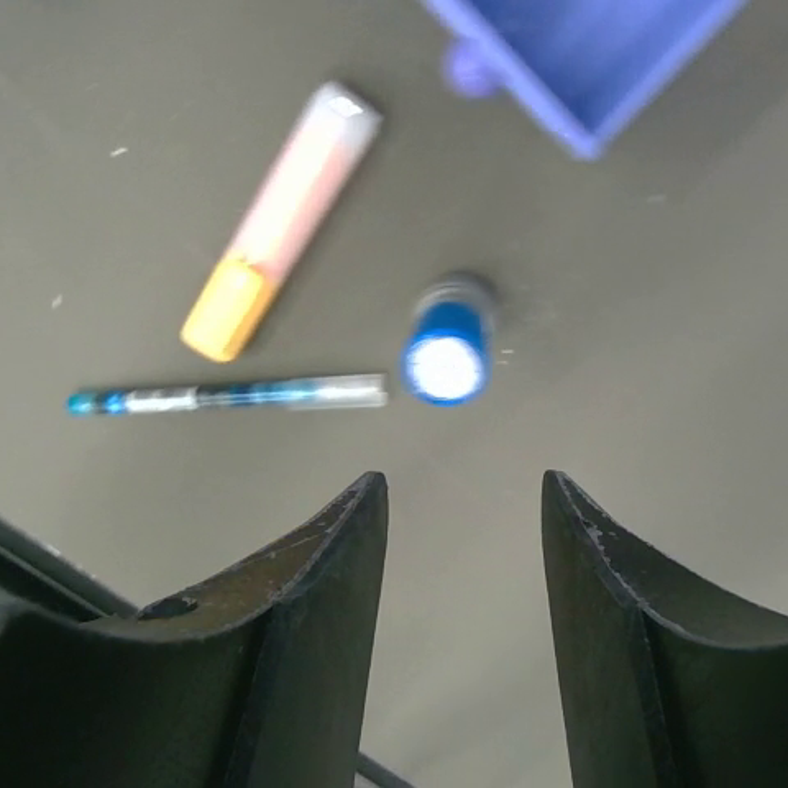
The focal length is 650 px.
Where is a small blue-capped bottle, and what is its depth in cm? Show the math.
Position in the image: (448, 365)
Edge pixels: (411, 335), (489, 342)
Size in the image = √((489 - 411)² + (342 - 335)²) = 78 px
Physical size ≈ 2.6 cm
Distance = focal length × physical size / size in the image = 650 × 2.6 / 78 = 21.7 cm
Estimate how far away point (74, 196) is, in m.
0.249
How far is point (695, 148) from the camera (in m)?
0.235
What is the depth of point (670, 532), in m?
0.309
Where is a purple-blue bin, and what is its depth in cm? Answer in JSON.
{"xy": [583, 64], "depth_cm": 22.1}
